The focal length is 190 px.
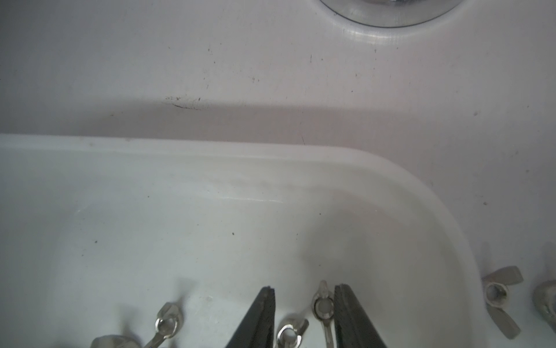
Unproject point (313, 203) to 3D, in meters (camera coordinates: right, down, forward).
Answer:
(0.020, 0.016, 0.129)

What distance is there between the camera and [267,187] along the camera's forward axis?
133 millimetres

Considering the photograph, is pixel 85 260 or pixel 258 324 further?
pixel 85 260

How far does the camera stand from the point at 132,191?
0.456 feet

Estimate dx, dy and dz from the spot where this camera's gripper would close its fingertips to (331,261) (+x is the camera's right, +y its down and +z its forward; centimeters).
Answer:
(2.5, -0.2, 2.8)

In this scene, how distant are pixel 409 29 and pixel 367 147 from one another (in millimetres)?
87

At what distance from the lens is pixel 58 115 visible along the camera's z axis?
0.155 metres

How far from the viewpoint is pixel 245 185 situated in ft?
0.441

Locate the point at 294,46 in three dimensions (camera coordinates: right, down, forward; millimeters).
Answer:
(8, -92, 146)

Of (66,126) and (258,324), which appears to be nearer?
(258,324)

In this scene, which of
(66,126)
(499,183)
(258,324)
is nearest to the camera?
(258,324)

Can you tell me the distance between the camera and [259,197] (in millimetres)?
132

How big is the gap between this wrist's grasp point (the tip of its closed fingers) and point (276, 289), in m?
0.034

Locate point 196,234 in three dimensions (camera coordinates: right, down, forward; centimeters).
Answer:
(-5.9, 3.5, 13.2)

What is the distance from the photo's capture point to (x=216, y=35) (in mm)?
153

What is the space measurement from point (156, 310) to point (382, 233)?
0.156 metres

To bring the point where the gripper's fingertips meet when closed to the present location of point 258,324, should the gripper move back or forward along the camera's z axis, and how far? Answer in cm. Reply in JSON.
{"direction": "back", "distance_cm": 2.1}

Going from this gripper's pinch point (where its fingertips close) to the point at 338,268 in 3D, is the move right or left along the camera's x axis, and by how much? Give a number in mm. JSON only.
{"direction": "right", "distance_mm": 29}

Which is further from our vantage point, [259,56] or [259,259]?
[259,56]

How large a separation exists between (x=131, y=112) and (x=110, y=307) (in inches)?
5.09

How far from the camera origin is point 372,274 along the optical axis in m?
0.121

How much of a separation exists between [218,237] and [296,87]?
113mm

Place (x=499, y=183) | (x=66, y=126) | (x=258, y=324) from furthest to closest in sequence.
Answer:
(x=66, y=126)
(x=499, y=183)
(x=258, y=324)

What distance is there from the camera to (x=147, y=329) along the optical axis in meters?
0.128

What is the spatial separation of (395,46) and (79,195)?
0.252 metres

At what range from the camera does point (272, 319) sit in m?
0.091

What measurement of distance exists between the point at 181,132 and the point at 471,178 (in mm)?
201
